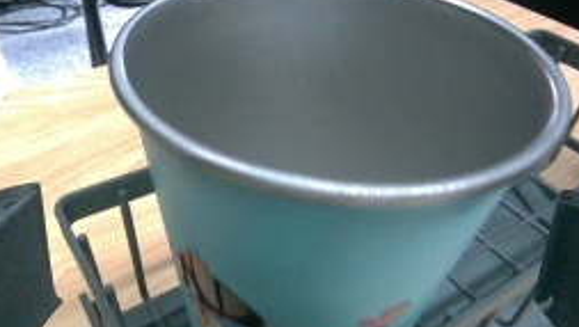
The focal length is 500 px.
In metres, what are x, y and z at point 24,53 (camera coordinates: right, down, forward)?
(-0.861, -0.357, 1.556)

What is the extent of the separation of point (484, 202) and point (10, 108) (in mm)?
353

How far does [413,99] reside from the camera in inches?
5.31

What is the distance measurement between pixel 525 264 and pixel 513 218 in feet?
0.088

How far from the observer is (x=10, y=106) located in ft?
1.139

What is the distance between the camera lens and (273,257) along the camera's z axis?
3.34 inches

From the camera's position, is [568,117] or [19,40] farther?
[19,40]

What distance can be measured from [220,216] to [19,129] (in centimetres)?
30.3

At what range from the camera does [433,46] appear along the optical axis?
128mm

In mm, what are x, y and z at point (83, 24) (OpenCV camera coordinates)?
(-731, -494, 1725)

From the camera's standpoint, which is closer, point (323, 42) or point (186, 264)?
point (186, 264)

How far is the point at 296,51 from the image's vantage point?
5.48 inches

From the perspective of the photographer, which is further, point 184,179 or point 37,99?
point 37,99

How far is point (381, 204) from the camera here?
0.070m

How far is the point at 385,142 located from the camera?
0.144 metres

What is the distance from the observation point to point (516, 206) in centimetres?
25.7

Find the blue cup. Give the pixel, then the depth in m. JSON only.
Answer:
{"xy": [335, 197], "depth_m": 0.070}

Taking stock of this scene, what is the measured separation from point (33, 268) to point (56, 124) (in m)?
0.289
